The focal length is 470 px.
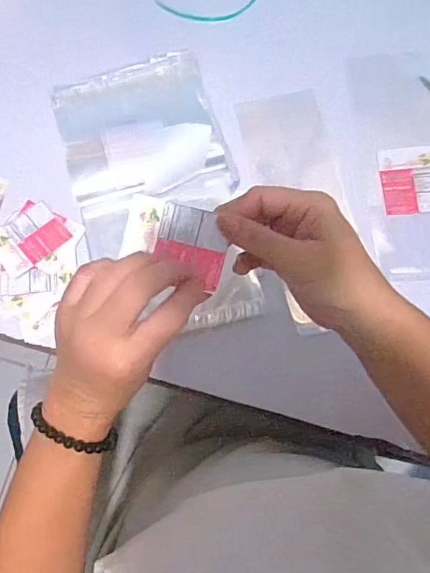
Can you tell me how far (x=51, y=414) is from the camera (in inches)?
12.72

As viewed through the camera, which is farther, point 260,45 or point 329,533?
point 260,45

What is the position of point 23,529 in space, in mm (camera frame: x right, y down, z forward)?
(-134, 168, 319)

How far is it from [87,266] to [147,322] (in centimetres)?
5.5

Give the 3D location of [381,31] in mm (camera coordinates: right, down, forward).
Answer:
(193, -301, 564)

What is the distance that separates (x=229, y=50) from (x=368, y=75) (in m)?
0.16

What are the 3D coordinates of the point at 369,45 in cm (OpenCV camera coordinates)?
(17.8, -28.3, 56.0)

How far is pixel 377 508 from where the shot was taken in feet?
0.88

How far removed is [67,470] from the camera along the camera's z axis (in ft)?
1.05

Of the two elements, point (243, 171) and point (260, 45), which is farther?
point (260, 45)

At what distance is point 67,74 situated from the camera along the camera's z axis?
543 mm

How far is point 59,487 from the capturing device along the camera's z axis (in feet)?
1.05

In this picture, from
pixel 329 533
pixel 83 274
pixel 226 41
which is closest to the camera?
pixel 329 533

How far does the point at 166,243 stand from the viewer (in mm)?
328

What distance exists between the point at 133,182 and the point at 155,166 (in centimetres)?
2.7

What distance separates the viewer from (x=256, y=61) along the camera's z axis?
0.55 meters

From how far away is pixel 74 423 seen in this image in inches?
12.53

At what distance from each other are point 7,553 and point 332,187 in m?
0.44

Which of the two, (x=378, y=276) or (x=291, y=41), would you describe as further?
(x=291, y=41)

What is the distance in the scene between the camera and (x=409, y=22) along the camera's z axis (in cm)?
56.8

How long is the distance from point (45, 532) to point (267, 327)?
25.2cm

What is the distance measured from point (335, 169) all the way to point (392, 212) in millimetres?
75

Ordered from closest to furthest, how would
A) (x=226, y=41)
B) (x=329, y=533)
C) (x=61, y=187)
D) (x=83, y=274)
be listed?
(x=329, y=533) < (x=83, y=274) < (x=61, y=187) < (x=226, y=41)
